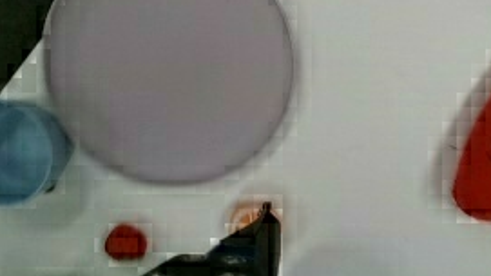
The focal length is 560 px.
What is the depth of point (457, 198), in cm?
51.3
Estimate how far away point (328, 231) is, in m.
0.519
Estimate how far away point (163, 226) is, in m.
0.518
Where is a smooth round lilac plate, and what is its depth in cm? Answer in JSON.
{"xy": [169, 42], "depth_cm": 51.0}
